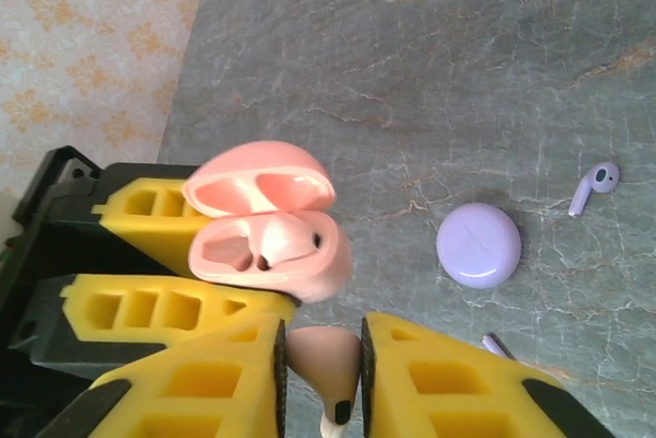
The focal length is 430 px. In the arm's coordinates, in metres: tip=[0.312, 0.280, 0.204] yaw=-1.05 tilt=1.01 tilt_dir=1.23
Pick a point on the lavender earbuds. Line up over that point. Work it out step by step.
Lavender earbuds: pixel (594, 184)
Spot straight below the gripper: (326, 332)
Gap right in the image ≈ 0.015 m
Gap up in the image ≈ 0.057 m
Image right, in the arm's axes = (cos(yaw), sin(yaw)) = (cos(-1.05), sin(-1.05)) = (0.498, -0.867)
Image up, in the arm's axes = (-sin(yaw), cos(yaw)) = (0.867, 0.498)
Move = gap right × image right + gap up × image up = 0.015 × (0.498, -0.867) + 0.057 × (0.867, 0.498) = (0.057, 0.015) m
Target = tip + move = (0.312, 0.280) + (0.057, 0.015) = (0.369, 0.295) m
Distance to move = √(0.057² + 0.015²) = 0.059 m
Already lined up (within 0.02 m)? 0.059 ≥ 0.02, so no
